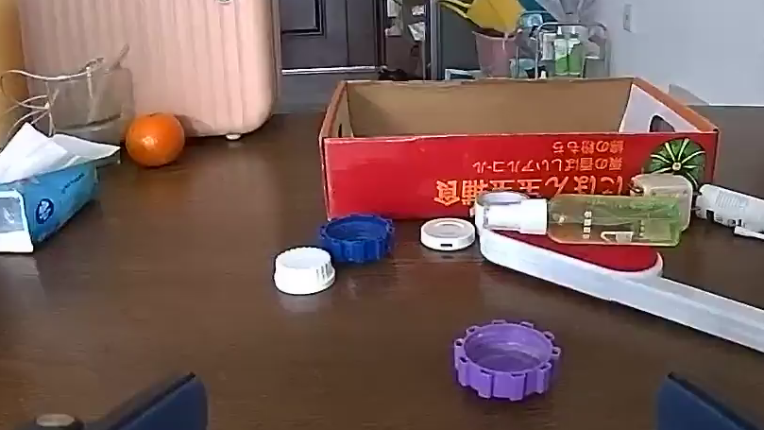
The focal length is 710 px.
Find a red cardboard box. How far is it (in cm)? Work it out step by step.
Location: (402, 147)
Edge pixels: (321, 151), (716, 145)
Size in pixels = sqrt((716 - 321)^2 + (151 - 145)^2) = 395 px
Actual size ≈ 32.7 cm
Distance = focal length * actual size / size in pixels = 710 * 32.7 / 395 = 58.8 cm
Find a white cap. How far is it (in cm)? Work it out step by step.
Location: (303, 271)
Edge pixels: (275, 270), (333, 270)
Size in pixels = 333 - 275 = 58 px
Actual size ≈ 4.0 cm
Distance = focal length * actual size / size in pixels = 710 * 4.0 / 58 = 49.0 cm
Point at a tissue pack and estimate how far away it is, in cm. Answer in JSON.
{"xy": [14, 215], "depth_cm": 50.6}
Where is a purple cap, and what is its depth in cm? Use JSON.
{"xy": [508, 360], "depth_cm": 37.2}
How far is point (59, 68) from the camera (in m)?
0.731
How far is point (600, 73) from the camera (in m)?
2.414
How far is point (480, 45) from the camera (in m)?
3.167
